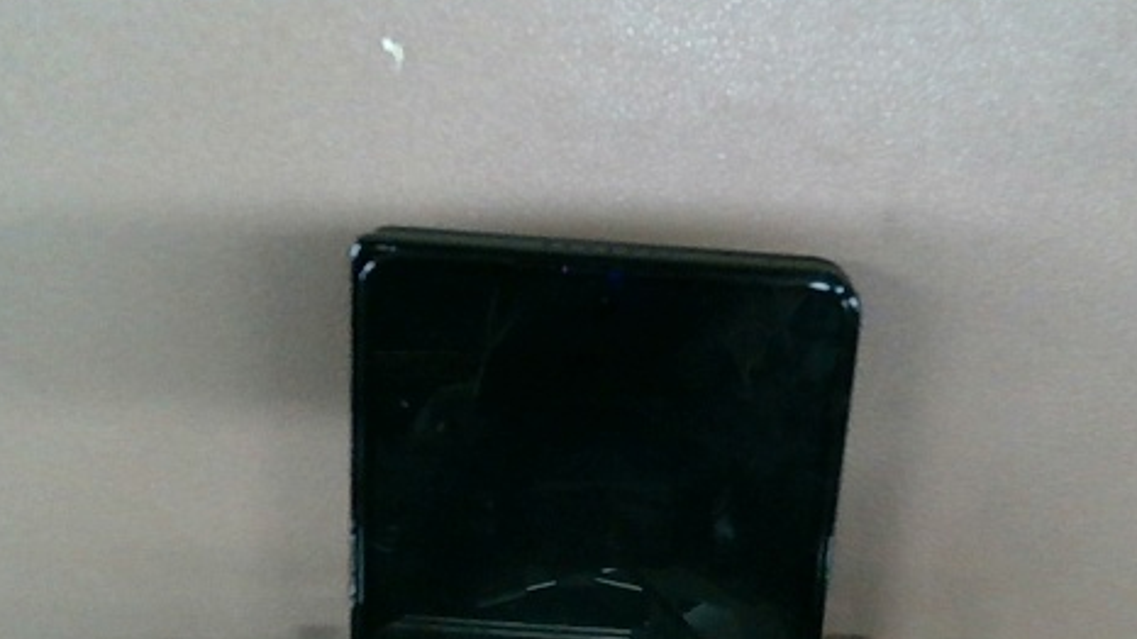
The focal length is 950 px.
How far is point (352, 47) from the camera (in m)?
0.136
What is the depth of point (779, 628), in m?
0.136
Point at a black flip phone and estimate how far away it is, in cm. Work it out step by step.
Pixel: (598, 430)
Edges: (355, 564), (826, 567)
Size in pixels = sqrt((826 - 355)^2 + (567 - 564)^2) = 471 px
Physical size ≈ 6.7 cm
Depth = focal length * physical size / size in pixels = 950 * 6.7 / 471 = 13.5 cm
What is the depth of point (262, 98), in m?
0.137
